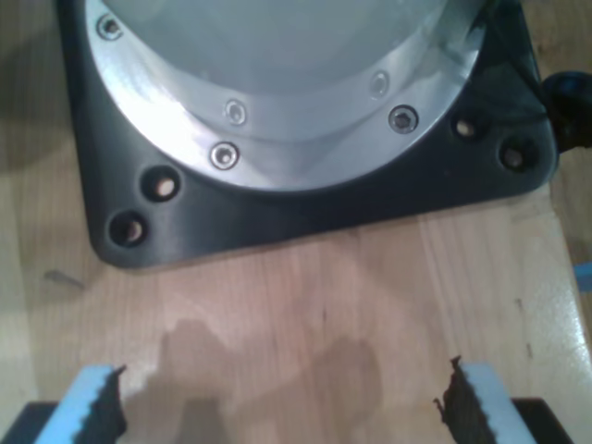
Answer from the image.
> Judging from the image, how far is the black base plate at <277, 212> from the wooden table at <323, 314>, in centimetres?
Looks like 3.6 cm.
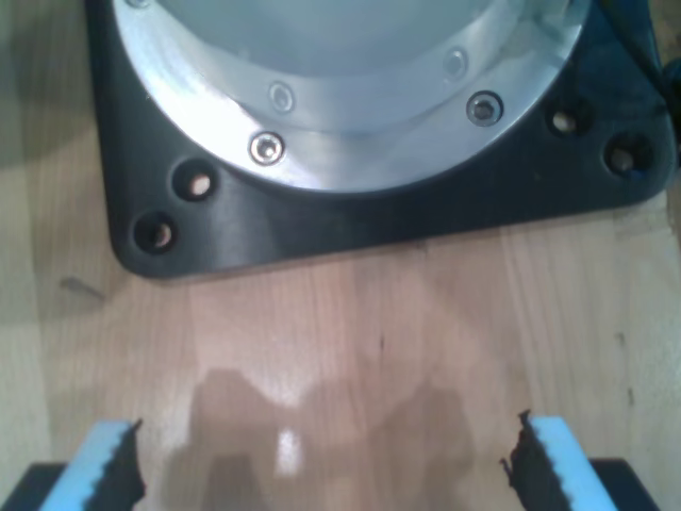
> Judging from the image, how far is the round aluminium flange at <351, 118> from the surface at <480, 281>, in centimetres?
Looks like 6.5 cm.
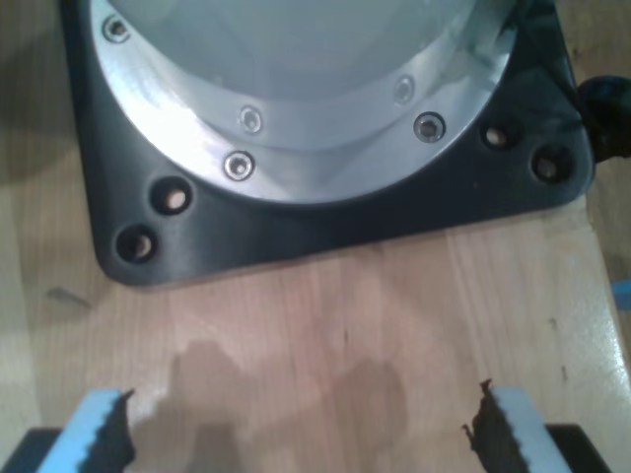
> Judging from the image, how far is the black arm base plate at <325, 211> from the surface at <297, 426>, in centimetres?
Looks like 6.2 cm.
